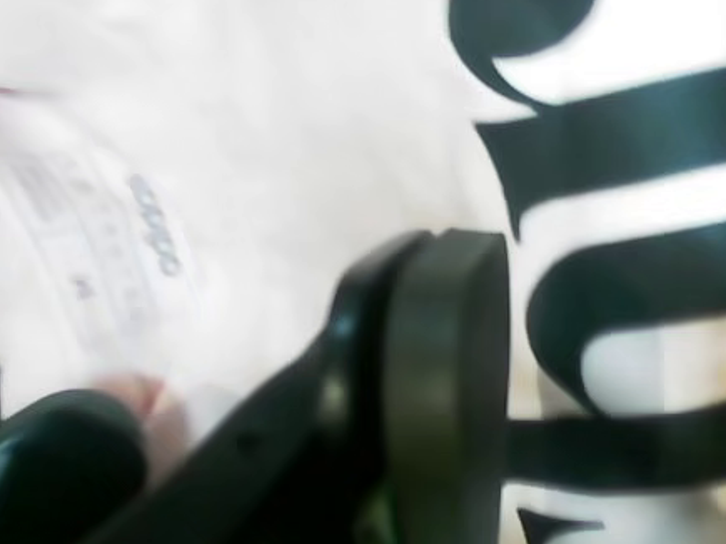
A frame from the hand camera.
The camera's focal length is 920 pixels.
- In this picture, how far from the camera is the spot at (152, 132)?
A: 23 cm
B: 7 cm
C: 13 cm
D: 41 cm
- A
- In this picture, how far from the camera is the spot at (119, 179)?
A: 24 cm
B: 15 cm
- A
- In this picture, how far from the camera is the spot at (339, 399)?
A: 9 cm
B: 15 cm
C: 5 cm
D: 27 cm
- A
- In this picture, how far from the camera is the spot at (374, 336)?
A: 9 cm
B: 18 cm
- A
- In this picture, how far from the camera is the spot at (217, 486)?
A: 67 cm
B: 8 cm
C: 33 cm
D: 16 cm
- B
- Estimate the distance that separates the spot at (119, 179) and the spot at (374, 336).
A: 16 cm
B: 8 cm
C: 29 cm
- A
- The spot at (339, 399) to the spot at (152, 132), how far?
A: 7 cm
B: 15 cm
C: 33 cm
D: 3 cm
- B
